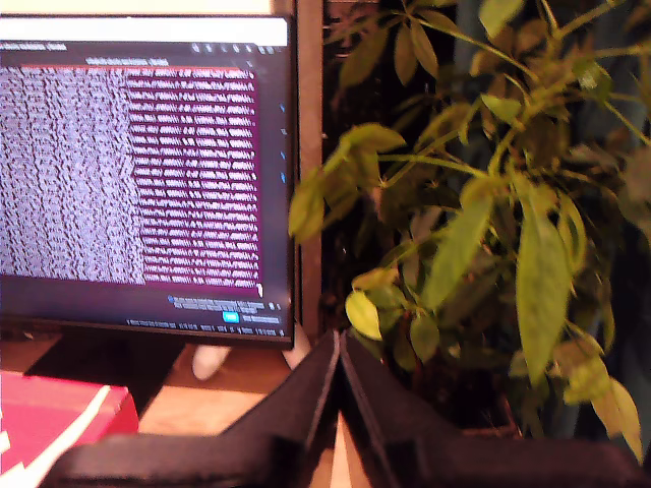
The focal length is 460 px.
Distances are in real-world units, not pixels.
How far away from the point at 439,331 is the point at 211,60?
33.2 centimetres

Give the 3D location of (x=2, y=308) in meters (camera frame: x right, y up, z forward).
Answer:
(-0.369, -0.073, 0.521)

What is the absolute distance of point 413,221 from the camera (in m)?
0.488

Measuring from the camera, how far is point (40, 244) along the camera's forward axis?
0.487 meters

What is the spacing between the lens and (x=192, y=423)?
541 mm

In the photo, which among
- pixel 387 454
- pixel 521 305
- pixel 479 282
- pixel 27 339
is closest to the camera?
pixel 387 454

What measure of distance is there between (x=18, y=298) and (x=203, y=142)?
0.285m

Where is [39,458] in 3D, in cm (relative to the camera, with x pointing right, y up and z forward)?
(-23.1, -17.0, 36.6)

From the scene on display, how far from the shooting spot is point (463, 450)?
55 mm

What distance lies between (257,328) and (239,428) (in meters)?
0.417

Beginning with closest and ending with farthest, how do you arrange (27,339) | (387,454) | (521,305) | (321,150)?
(387,454) → (521,305) → (321,150) → (27,339)

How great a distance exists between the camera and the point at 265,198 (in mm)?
444

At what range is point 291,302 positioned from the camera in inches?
18.70

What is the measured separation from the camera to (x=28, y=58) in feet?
1.410

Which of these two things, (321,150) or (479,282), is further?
(321,150)

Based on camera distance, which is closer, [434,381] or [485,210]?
[485,210]

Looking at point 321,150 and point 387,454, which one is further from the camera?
point 321,150

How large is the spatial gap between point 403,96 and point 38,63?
0.366m

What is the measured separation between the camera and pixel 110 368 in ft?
2.034

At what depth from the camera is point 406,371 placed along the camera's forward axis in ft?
1.744

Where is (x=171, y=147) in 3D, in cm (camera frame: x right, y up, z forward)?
(-15.2, 9.1, 44.1)

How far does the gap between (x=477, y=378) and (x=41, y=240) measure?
0.512m

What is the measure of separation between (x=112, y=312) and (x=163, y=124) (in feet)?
0.704
